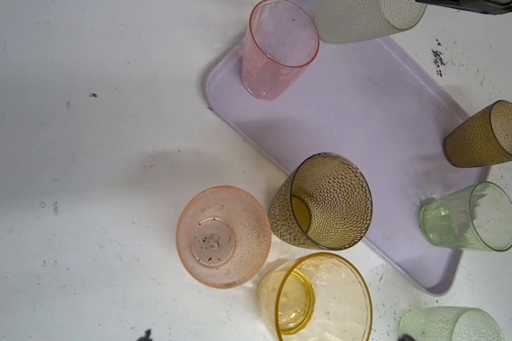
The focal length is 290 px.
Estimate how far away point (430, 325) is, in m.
0.290
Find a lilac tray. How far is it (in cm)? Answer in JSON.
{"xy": [366, 108], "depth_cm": 39.6}
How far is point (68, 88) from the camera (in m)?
0.282
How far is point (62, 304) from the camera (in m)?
0.242
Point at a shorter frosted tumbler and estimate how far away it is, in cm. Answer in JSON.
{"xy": [459, 334], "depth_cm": 27.1}
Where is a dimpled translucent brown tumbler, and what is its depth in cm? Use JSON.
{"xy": [491, 138], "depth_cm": 34.9}
